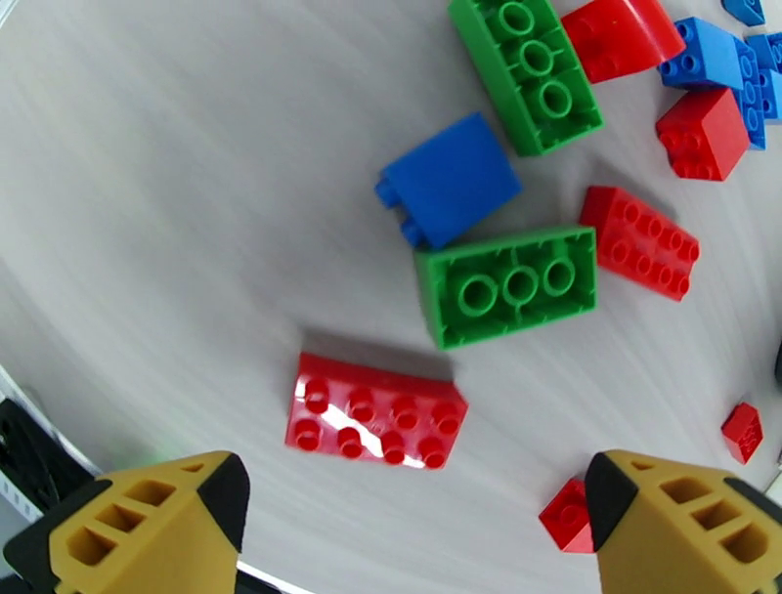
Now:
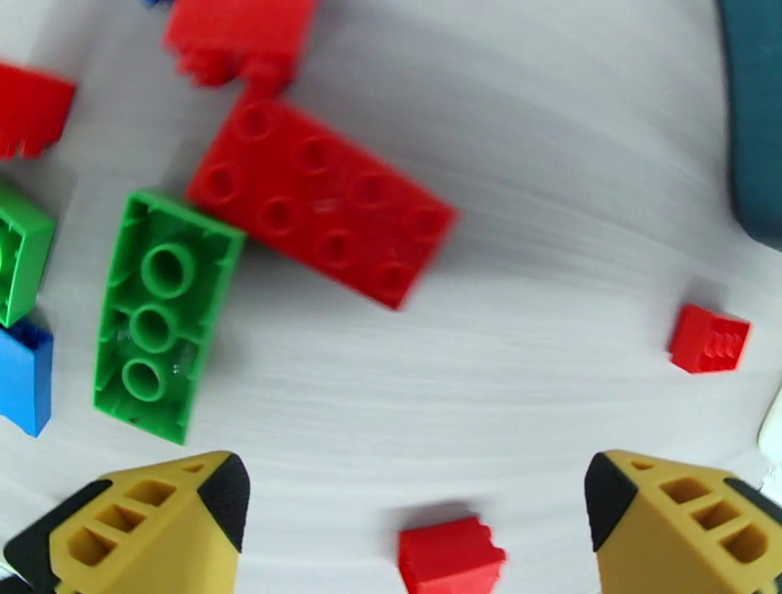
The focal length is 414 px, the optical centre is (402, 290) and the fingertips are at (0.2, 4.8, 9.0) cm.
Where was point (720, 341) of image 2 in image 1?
[749, 436]
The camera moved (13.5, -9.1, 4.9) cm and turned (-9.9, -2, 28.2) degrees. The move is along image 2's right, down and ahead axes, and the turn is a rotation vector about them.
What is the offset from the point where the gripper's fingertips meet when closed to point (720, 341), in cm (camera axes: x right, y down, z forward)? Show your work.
Same point in image 1: (749, 436)
Lens distortion: too large to triangulate
Estimated depth ≈ 16.2 cm
Right of the camera ≈ 16.6 cm
Down from the camera ≈ 2.7 cm
Offset = (right, down, depth) − fingertips = (16.6, 2.7, 16.2) − (0.2, 4.8, 9.0) = (16.4, -2.1, 7.2) cm
Would the fingertips close on that exact spot? no
